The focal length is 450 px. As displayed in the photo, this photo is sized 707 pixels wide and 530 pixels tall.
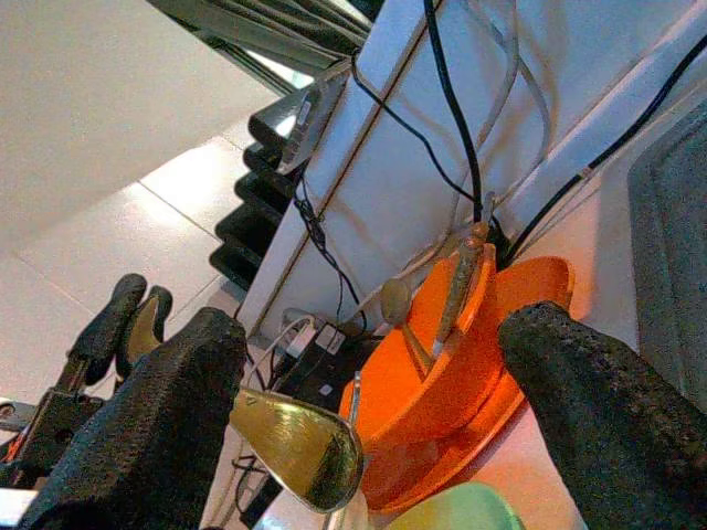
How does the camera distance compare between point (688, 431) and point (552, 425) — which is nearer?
point (688, 431)

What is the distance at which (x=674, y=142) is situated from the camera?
10.96 inches

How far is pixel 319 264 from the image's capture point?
0.618 m

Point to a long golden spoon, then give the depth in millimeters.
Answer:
(297, 441), 193 millimeters

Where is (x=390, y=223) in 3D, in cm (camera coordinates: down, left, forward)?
(-3.9, -4.5, 52.2)

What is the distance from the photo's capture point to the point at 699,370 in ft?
0.513

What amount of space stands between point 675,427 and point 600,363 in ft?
0.046

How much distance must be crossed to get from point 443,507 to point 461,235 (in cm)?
31.6

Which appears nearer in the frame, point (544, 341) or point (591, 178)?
point (544, 341)

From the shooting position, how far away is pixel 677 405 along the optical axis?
0.063 m

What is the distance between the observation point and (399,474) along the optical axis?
278mm

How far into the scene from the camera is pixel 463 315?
256mm

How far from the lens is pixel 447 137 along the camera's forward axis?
427mm

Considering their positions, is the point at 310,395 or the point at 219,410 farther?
the point at 310,395

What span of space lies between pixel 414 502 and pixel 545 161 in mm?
305

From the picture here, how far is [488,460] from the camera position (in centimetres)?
22.7

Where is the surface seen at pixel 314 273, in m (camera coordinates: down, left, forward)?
(0.023, 0.053, 0.635)

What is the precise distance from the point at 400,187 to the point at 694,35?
26.7cm
